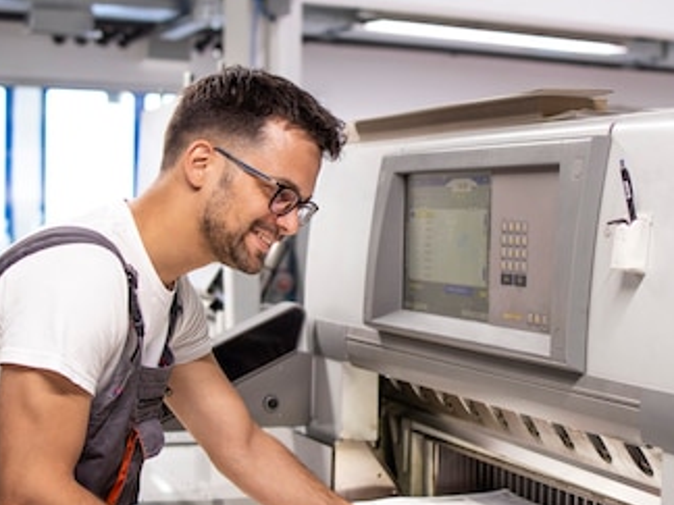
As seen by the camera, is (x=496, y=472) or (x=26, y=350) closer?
(x=26, y=350)

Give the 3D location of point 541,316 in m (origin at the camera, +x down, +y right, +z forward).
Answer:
(0.09, 0.28, 1.62)

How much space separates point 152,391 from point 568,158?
709mm

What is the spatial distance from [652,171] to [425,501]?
2.66 feet

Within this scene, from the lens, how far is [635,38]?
6445 millimetres

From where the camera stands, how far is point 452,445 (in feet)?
6.81

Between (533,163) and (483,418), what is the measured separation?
1.58 feet

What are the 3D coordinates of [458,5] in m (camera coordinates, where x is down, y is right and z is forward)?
(-1.10, 0.54, 5.28)

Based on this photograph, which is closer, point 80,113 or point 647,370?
point 647,370

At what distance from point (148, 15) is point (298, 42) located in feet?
6.99

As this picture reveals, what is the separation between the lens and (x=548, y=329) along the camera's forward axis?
5.29 ft

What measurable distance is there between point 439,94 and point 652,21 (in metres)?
3.12

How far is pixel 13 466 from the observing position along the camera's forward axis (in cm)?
148

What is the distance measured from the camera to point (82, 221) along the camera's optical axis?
67.9 inches

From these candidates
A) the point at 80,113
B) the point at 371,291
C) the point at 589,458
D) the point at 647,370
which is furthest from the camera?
the point at 80,113

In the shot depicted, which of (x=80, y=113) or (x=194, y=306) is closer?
(x=194, y=306)

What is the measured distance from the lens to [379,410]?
2.21 metres

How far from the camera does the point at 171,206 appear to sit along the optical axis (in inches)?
67.7

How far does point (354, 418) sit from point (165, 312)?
1.80 feet

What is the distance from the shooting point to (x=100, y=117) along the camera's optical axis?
26.4 feet

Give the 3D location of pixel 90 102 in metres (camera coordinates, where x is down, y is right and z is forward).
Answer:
(-1.00, -1.65, 8.01)

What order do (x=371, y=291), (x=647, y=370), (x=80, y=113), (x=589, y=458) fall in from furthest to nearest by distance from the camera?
(x=80, y=113)
(x=371, y=291)
(x=589, y=458)
(x=647, y=370)

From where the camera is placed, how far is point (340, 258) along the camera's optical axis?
2.18 m
